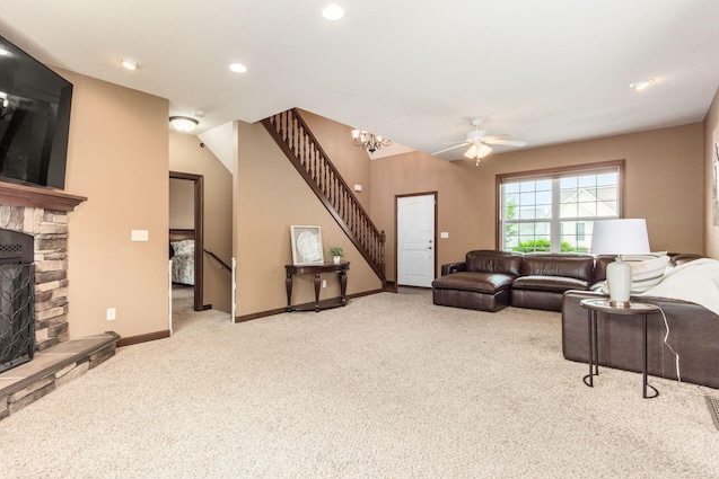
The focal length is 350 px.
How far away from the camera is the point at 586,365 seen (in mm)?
2953

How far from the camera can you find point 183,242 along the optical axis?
310 inches

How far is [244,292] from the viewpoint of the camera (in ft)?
15.2

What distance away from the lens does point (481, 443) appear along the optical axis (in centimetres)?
183

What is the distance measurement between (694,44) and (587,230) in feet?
11.4

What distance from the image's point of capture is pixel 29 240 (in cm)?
283

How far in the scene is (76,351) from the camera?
284 centimetres

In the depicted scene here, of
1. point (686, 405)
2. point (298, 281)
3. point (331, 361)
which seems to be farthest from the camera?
point (298, 281)

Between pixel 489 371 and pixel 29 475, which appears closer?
pixel 29 475

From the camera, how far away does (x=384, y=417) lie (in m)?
2.10

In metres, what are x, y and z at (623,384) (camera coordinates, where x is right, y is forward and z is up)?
(1.93, 2.57, -1.06)

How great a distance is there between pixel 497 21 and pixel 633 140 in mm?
4159

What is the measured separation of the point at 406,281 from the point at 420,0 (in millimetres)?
6015

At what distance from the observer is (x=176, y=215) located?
7.60 m

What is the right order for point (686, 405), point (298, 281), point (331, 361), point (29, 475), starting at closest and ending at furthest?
point (29, 475)
point (686, 405)
point (331, 361)
point (298, 281)

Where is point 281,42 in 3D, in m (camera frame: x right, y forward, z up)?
(-0.61, 2.76, 1.55)

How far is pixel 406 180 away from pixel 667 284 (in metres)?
5.39

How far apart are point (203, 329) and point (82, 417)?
2083 mm

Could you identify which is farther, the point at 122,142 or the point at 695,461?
the point at 122,142

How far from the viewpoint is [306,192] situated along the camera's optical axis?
5.49 meters

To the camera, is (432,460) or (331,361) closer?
(432,460)

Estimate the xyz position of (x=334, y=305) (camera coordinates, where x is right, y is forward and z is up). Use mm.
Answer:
(-382, 5441, -1030)

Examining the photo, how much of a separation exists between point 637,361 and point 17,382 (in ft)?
14.4
